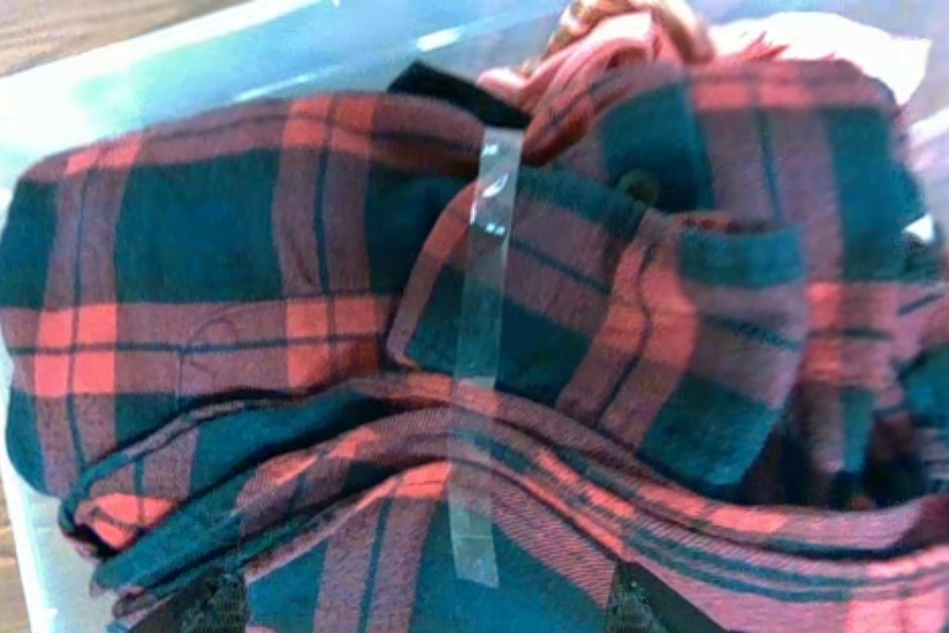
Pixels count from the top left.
required lateral move for the red-and-dark plaid flannel garment seen at (763, 362):
right
approach-axis distance from the gripper tips to the red-and-dark plaid flannel garment seen at (763, 362):
7.5 cm
